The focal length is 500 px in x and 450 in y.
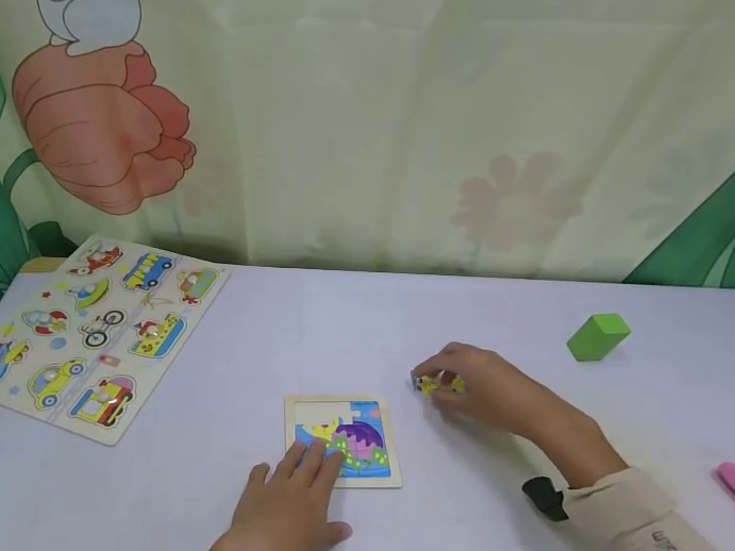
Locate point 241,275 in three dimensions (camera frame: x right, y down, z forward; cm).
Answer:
(-17.3, -0.1, 67.1)

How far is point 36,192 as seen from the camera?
2.078ft

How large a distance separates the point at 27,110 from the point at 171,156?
0.171m

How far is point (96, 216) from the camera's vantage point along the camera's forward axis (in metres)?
0.657

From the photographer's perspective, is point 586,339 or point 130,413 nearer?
point 130,413

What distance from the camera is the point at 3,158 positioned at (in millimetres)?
584

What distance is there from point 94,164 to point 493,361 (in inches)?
20.12

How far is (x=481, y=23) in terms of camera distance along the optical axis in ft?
1.711

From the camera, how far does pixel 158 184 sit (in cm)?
65.0

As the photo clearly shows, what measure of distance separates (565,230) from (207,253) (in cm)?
48.9

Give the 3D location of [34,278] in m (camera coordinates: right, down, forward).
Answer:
(-0.442, 0.000, 0.594)

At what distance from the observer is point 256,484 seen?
41.2 centimetres

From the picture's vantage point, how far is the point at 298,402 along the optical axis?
52.4cm

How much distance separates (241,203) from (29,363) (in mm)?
332

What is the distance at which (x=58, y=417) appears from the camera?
18.09 inches

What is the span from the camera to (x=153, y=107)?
567 millimetres

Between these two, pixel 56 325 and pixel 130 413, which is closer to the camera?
pixel 130 413

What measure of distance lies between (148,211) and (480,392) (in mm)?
521

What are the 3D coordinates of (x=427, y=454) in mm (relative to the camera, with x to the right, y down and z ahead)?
(59, 199, 506)

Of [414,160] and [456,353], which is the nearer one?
[456,353]

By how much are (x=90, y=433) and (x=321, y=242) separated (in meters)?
0.410
